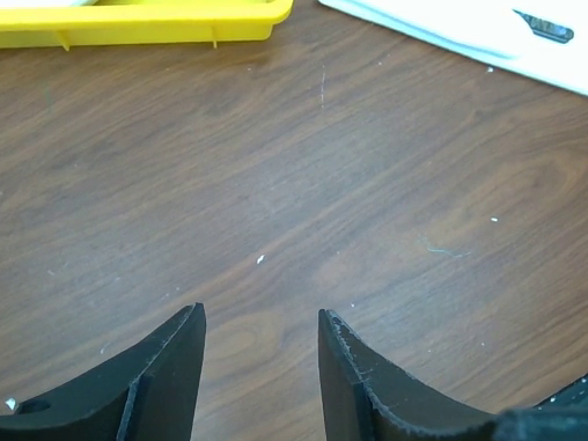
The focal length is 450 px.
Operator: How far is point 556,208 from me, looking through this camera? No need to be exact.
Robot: The camera is 16 in from point 556,208.
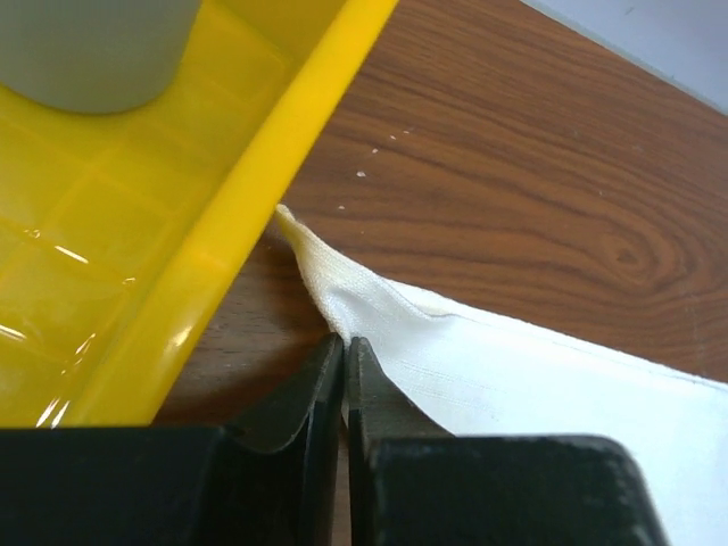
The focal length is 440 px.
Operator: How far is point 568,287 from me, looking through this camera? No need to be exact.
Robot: The camera is 9 in from point 568,287.
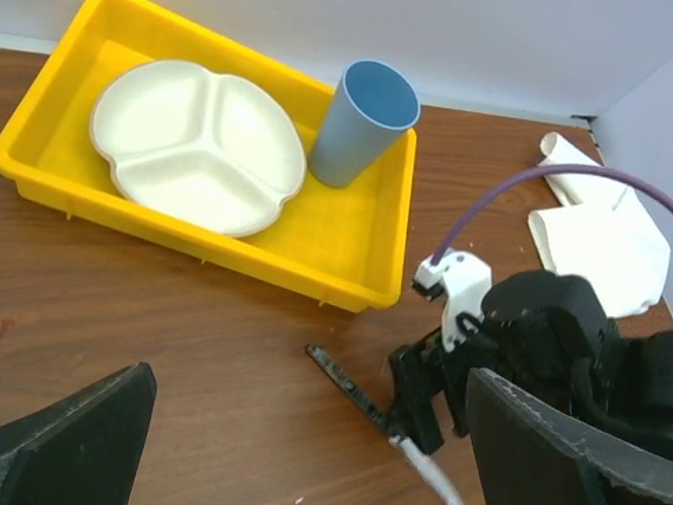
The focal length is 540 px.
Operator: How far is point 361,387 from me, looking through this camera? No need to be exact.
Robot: The camera is 21 in from point 361,387.
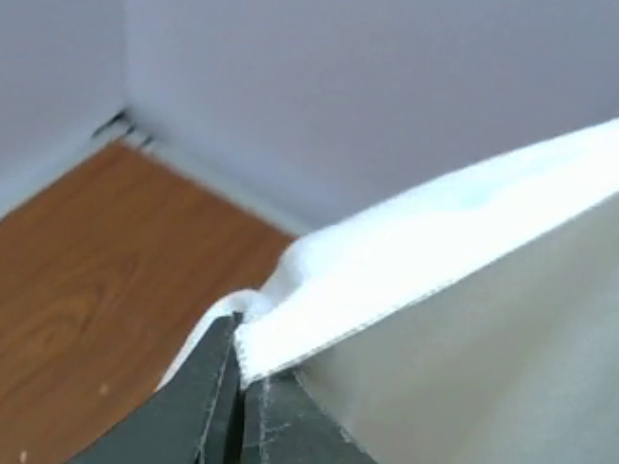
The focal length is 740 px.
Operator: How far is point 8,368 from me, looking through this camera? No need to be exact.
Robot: The camera is 26 in from point 8,368.
